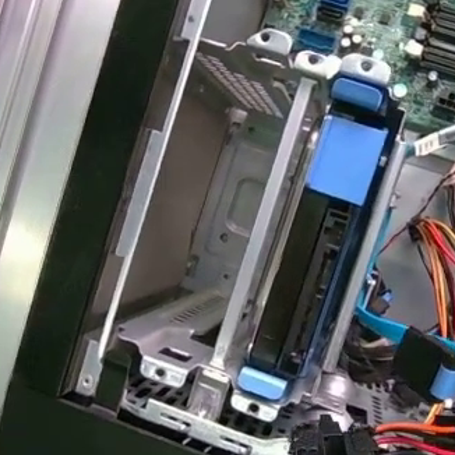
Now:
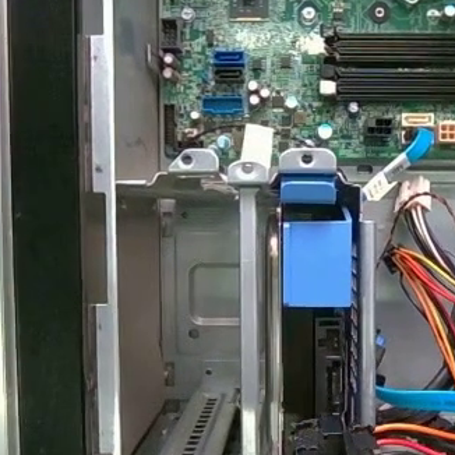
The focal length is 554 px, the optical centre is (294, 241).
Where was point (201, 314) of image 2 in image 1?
[236, 222]
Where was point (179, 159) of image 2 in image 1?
[258, 35]
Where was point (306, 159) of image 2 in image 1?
[365, 66]
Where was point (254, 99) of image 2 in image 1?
[346, 42]
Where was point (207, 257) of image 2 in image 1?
[257, 174]
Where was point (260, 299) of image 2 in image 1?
[286, 184]
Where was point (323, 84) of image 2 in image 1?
[411, 45]
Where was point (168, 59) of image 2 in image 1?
out of view
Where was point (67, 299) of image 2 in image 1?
[132, 114]
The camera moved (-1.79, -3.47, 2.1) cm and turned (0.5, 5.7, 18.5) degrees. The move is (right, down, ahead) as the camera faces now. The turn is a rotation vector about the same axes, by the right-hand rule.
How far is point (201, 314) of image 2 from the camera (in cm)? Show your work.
Match in image 1: (236, 222)
Lens distortion: small
Without the rotation = (236, 222) rotated by (-0.5, -5.7, -18.5) degrees = (178, 255)
Parallax in y = 255 - 314 = -59 px
Pixels from centre = 255 - 241 = 14 px
Depth = (focal length * move down - pixels from centre * move ahead) / parallax = (554 * (-3.47) - 14 * 2.1) / (-59) = (-1922.38 - 29.4) / (-59) = -1951.78 / (-59) = 33.1 cm
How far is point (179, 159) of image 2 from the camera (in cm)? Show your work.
Match in image 1: (258, 35)
Lens distortion: small
Without the rotation = (258, 35) rotated by (-0.5, -5.7, -18.5) degrees = (139, 68)
Parallax in y = 68 - 159 = -91 px
Pixels from centre = 68 - 241 = -173 px
Depth = (focal length * move down - pixels from centre * move ahead) / parallax = (554 * (-3.47) - (-173) * 2.1) / (-91) = (-1922.38 - (-363.3)) / (-91) = -1559.08 / (-91) = 17.1 cm
